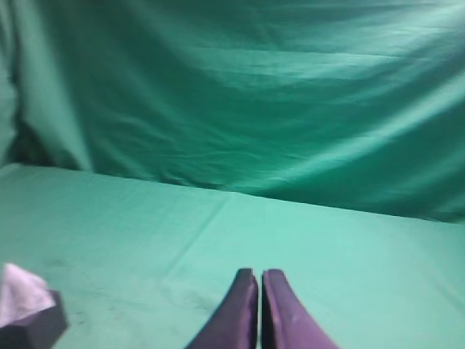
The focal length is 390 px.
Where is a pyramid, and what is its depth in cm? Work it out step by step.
Pixel: (22, 292)
Edges: (5, 263), (28, 316)
Size in pixels = sqrt((28 - 5)^2 + (316 - 263)^2) = 58 px
Real size: about 6.6 cm
Depth = focal length * real size / size in pixels = 390 * 6.6 / 58 = 44.4 cm
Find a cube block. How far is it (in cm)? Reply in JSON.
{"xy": [34, 334], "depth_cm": 45.4}
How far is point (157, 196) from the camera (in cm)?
86.8
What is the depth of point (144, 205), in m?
0.83
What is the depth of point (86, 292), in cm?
58.3
